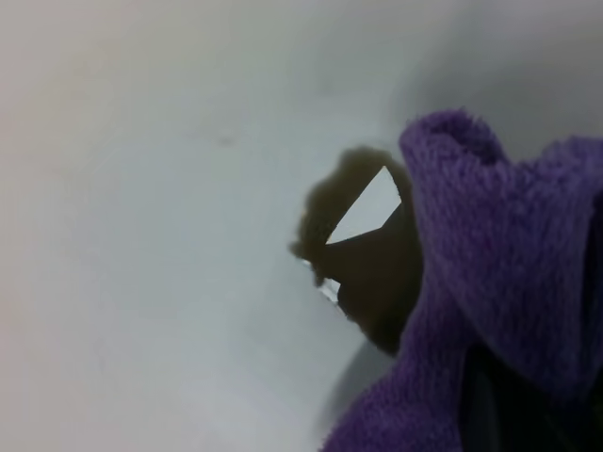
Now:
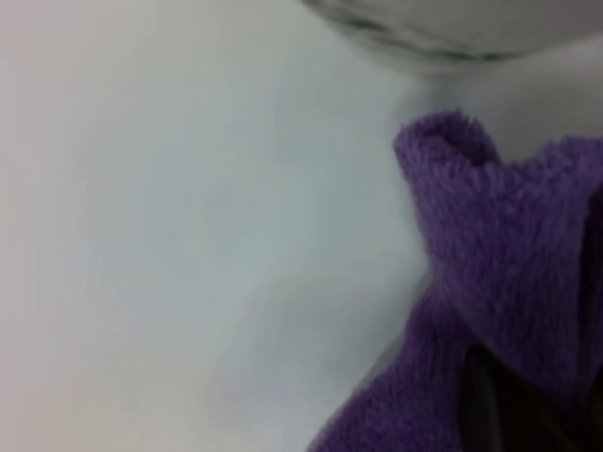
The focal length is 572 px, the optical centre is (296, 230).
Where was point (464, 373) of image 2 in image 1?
on the gripper
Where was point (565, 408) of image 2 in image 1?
on the gripper
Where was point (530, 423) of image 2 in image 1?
on the gripper
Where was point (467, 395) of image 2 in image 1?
on the gripper
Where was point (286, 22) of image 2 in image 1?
out of view
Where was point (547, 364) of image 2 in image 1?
on the gripper
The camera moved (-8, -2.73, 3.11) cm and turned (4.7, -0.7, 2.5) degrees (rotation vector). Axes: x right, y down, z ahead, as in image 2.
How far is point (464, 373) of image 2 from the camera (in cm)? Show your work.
Same point in image 1: it moves with the camera, so can't triangulate
Depth ≈ 11.5 cm
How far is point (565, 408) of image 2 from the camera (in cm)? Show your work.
Same point in image 1: it moves with the camera, so can't triangulate
Depth ≈ 10.5 cm
